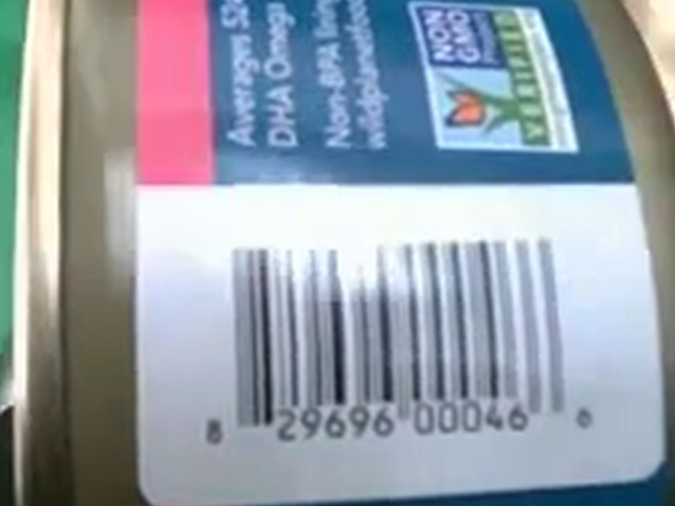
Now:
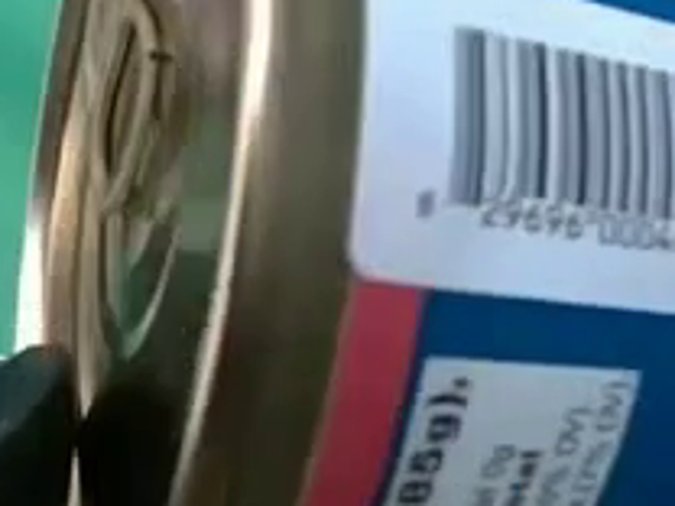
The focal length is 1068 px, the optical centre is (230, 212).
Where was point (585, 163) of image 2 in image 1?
moved
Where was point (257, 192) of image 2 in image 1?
moved
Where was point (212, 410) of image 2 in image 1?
moved
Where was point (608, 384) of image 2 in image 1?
moved
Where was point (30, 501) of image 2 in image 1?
on the gripper
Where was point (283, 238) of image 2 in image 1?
moved
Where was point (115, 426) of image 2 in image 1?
moved
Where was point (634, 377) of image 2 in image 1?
moved
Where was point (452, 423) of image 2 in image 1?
moved
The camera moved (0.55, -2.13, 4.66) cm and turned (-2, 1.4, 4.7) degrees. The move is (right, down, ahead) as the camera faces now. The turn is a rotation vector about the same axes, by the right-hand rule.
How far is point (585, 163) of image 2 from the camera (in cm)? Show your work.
Match in image 1: it moved, so can't triangulate
Depth by eye: about 6.6 cm
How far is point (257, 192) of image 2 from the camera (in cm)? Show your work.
Match in image 1: it moved, so can't triangulate
Depth by eye: about 6.1 cm
